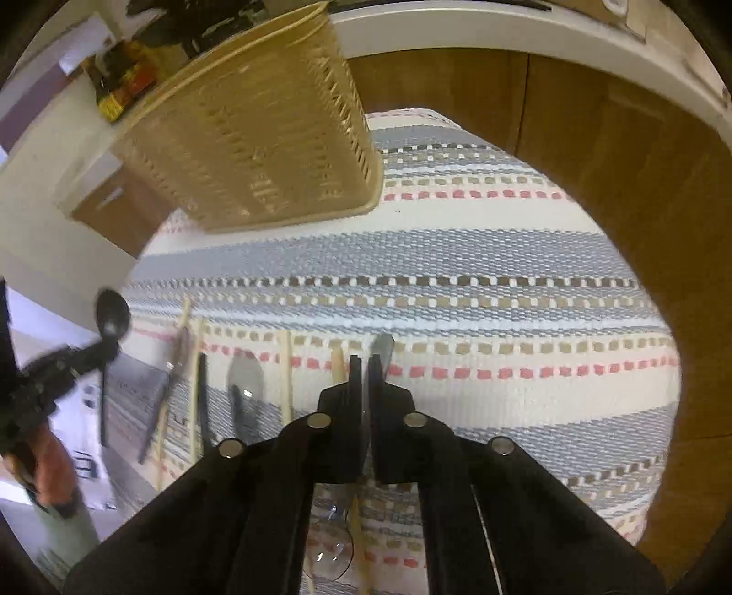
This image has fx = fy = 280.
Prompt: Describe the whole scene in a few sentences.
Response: A striped cloth in white, grey, red and dark tones covers a surface, with spoons and thin pale sticks lying in a loose row on it. A yellowish-tan basket with a perforated pattern stands at the back, and brown wood panels are visible on the right. A dark gripper comes in from the bottom, and at the left another dark gripper is next to a spoon, with part of a hand below it.

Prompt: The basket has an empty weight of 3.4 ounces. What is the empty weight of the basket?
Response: The basket weighs 3.4 ounces when empty.

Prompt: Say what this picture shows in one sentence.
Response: A dark gripper reaches over a striped cloth with spoons and thin sticks laid out on it, in front of a yellowish-tan basket.

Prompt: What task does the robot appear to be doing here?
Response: It seems to be picking up or sorting utensils on a striped cloth near a basket.

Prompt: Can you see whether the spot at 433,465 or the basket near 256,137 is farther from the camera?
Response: The basket near 256,137.

